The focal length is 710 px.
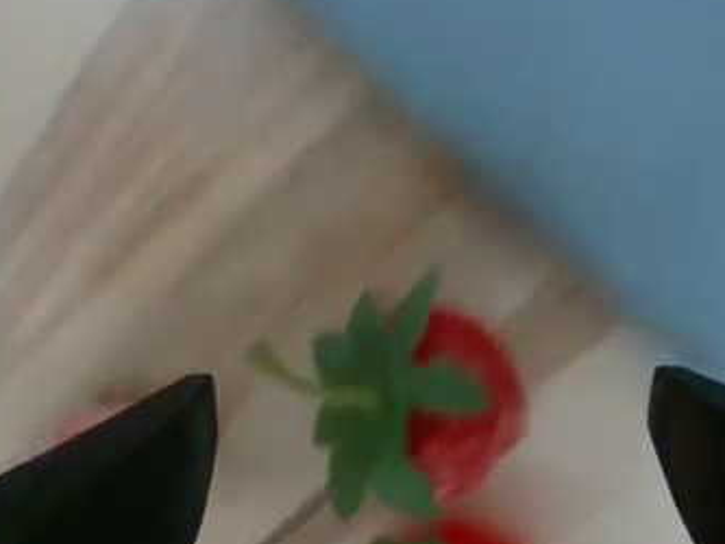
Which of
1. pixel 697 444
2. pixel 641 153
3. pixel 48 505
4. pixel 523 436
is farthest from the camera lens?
pixel 523 436

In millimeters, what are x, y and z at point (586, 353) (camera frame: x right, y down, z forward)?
(42, 15, 133)

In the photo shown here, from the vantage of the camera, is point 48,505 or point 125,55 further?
point 125,55

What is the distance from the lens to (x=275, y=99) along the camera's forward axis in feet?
0.39

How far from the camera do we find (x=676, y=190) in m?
0.12

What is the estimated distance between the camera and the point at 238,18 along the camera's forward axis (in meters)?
0.12

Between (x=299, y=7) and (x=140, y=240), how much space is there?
0.162ft

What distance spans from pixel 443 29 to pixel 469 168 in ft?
0.08

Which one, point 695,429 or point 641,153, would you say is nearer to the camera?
point 695,429

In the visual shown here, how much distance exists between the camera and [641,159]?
11.4 centimetres

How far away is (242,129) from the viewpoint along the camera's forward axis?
0.12 meters

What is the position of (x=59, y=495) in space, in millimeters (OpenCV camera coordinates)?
(-29, 21, 67)

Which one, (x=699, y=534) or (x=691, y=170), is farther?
(x=691, y=170)

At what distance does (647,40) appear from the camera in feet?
0.36

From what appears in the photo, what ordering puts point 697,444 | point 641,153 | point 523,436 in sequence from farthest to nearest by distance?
point 523,436 > point 641,153 > point 697,444

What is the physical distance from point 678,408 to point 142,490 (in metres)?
0.07

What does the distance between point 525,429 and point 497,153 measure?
0.05 meters

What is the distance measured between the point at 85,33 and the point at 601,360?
108 mm

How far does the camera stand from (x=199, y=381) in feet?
0.34

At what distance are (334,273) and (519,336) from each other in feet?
0.12

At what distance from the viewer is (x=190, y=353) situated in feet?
0.43

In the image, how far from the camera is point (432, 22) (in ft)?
0.35

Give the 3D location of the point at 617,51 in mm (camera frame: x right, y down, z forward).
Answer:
(40, -34, 109)
